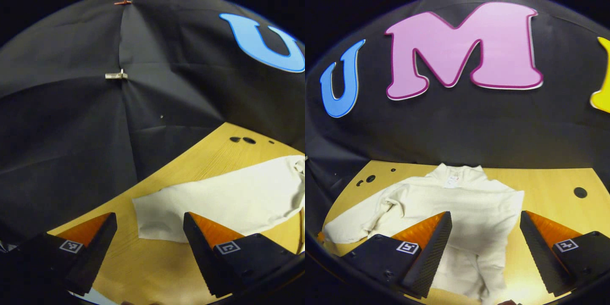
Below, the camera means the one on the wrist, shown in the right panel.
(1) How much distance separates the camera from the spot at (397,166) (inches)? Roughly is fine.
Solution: It's roughly 24 in from the lens.
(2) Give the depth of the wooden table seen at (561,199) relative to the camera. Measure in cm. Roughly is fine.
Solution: Close to 31 cm.
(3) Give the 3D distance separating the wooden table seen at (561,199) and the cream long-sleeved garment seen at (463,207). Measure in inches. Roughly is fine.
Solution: Around 12 in.
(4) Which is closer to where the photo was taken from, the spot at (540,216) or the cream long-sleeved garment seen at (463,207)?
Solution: The spot at (540,216).
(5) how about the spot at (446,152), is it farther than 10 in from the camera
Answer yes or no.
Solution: Yes
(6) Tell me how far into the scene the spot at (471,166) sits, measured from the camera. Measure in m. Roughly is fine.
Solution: About 0.52 m.
